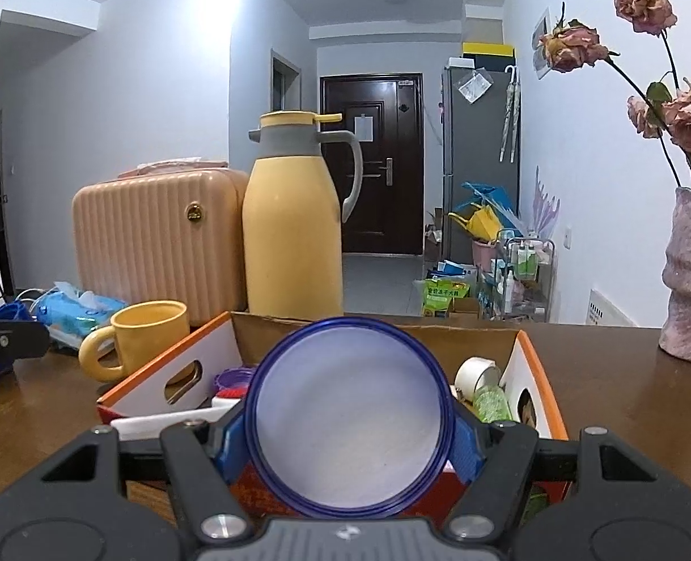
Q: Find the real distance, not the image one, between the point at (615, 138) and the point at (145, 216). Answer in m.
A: 1.407 m.
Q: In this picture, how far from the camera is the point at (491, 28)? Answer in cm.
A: 309.9 cm.
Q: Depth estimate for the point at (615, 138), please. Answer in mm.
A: 1168 mm.
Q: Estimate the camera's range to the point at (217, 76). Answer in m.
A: 2.616 m.
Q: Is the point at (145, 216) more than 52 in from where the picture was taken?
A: Nope.
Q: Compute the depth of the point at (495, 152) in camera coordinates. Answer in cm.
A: 282.4 cm.
